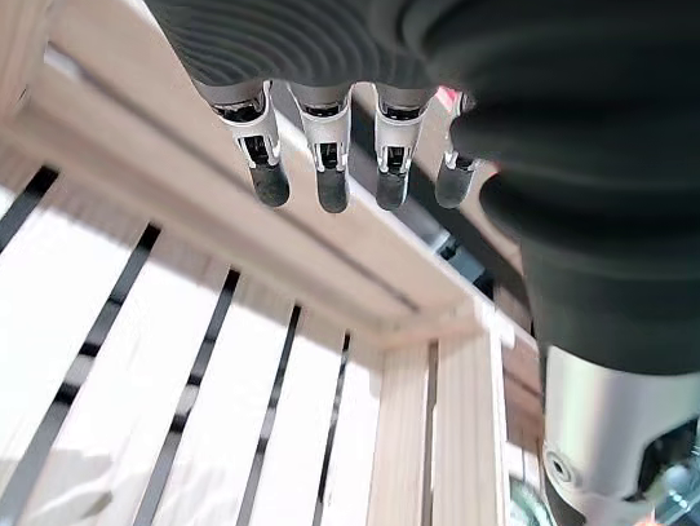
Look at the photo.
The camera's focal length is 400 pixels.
Operator: For this image, determine the depth of the spot at pixel [18, 243].
Robot: 28.0 cm
Operator: What depth does the camera see the spot at pixel [295, 332] at?
Robot: 41.3 cm
Operator: How far off is the spot at pixel [251, 22] from the spot at pixel [202, 204]?
Robot: 30.2 cm
Operator: What is the true 3D distance from the spot at pixel [198, 447] to the spot at pixel [381, 43]?
Robot: 32.5 cm
Operator: What is the depth value of the spot at pixel [202, 204]?
Robot: 35.3 cm
Operator: distance from camera to the spot at pixel [69, 421]?
Robot: 26.2 cm
